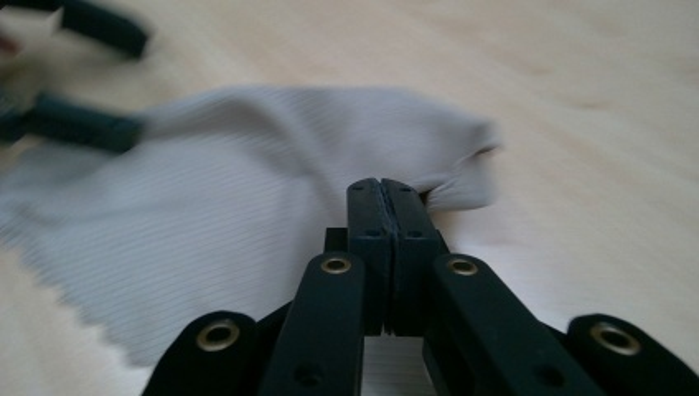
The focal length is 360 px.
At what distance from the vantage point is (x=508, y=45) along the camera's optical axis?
0.693 ft

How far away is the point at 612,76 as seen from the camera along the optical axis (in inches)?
7.86

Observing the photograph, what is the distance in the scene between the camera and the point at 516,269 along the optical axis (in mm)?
151

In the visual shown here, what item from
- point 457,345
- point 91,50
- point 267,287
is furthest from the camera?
point 91,50

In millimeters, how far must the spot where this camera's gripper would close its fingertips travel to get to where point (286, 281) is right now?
58

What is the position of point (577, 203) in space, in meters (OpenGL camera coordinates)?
(0.106, -0.003, -0.165)

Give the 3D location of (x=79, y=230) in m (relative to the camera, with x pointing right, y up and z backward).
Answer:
(-0.121, -0.015, -0.160)

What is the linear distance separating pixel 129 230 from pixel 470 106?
178 millimetres

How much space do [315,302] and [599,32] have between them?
0.251m

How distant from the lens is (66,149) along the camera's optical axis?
0.179m

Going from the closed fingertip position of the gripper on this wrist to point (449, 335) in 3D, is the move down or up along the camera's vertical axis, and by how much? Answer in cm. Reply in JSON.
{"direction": "down", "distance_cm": 1.9}

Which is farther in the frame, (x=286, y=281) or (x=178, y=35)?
(x=178, y=35)

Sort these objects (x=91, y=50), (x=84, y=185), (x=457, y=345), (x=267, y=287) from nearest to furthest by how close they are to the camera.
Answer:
(x=457, y=345)
(x=267, y=287)
(x=84, y=185)
(x=91, y=50)

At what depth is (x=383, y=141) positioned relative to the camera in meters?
0.165

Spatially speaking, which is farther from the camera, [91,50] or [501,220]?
[91,50]

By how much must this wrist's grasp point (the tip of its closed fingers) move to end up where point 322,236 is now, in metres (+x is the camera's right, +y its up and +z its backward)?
(-0.021, -0.011, -0.046)

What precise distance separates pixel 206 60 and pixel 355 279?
7.42 inches

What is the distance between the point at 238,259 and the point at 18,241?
99 millimetres

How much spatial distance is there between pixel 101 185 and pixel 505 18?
24.6 cm

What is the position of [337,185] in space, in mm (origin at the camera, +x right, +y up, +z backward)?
(-5, 6, -166)

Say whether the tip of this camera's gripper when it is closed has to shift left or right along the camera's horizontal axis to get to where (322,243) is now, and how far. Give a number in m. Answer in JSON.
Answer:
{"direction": "left", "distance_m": 0.020}

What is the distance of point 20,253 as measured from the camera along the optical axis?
0.156 m

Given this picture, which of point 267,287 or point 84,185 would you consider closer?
point 267,287

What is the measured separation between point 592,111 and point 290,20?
18.0 centimetres

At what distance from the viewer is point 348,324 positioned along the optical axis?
0.188 feet

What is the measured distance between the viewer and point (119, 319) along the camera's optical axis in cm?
14.3

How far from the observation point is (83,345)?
139 millimetres
